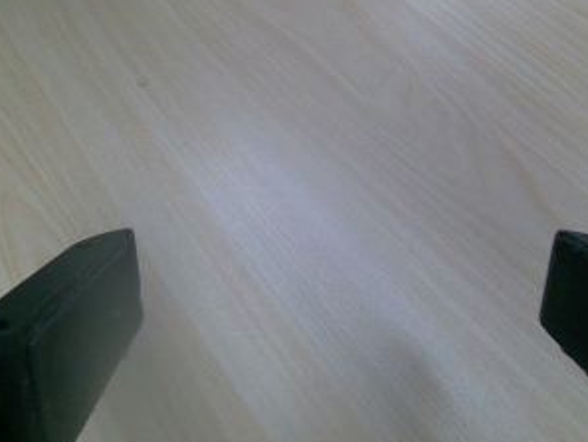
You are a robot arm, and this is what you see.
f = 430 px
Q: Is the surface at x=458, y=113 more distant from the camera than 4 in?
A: yes
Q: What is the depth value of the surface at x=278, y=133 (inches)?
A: 7.9 in
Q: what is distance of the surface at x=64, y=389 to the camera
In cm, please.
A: 6.8 cm
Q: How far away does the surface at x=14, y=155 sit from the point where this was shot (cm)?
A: 20.4 cm
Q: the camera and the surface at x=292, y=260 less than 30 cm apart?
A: yes
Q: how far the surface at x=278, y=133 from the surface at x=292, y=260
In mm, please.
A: 62 mm
